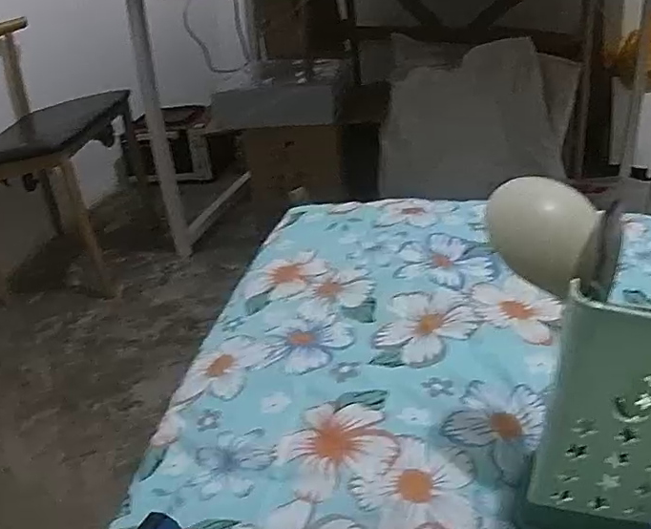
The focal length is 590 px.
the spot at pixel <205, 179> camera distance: 6.2ft.
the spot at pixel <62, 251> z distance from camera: 5.3ft.
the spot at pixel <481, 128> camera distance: 4.8ft.
